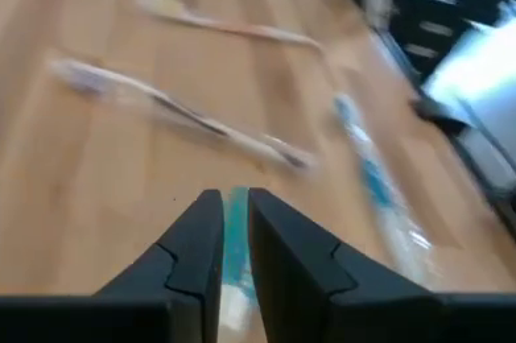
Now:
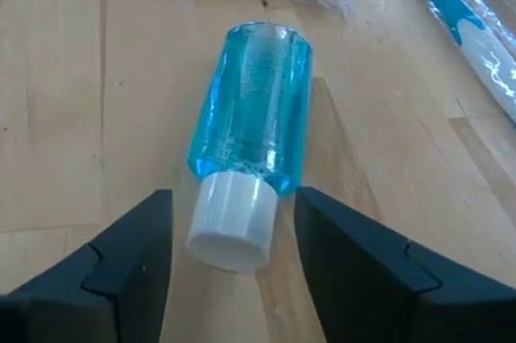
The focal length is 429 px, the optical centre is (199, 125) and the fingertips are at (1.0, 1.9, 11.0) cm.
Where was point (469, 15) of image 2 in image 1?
[387, 202]
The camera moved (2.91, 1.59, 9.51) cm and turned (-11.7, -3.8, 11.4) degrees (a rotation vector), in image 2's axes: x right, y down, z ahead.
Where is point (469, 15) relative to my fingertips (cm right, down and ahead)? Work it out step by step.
Match in image 1: (387, 202)
Lens distortion: small
Without the rotation = (387, 202) rotated by (11.7, 3.8, -11.4) degrees = (424, 73)
Shift in y = 73 - 15 = 58 px
Pixels from centre = 73 - 125 = -52 px
Depth = (focal length * move down - pixels from centre * move ahead) / shift = (429 * 1.59 - (-52) * 9.51) / 58 = (682.11 - (-494.52)) / 58 = 1176.63 / 58 = 20.3 cm
Right of the camera ≈ 12.9 cm
Down from the camera ≈ -5.3 cm
From the fingertips = (right, down, depth) - fingertips = (12.9, -5.3, 20.3) - (1.0, 1.9, 11.0) = (11.9, -7.2, 9.3) cm
Between the fingers? no
